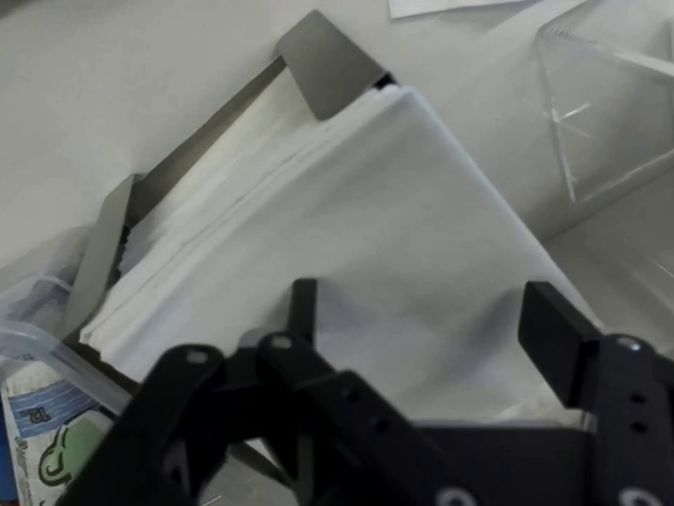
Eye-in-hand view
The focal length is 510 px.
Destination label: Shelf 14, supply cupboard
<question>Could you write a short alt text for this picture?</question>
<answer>Black gripper reaching over a stack of white sheets</answer>
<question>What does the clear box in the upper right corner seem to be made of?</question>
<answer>It looks like it's made of clear, rigid plastic.</answer>
<question>Who's farther from the camera here, the spot at [90, 218] or the grey metal dispenser at [331, 67]? Format: JSON</question>
<answer>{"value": "spot at [90, 218]"}</answer>
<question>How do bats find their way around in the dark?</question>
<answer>Many bats use echolocation, making high-pitched calls and listening for the echoes.</answer>
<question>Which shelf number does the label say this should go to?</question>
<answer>Shelf 14</answer>
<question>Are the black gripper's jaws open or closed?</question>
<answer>The jaws are open, with a wide gap between them.</answer>
<question>How far does the camera sit from the spot at [88, 367]? (Unit: inches) Format: JSON</question>
<answer>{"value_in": 6.6}</answer>
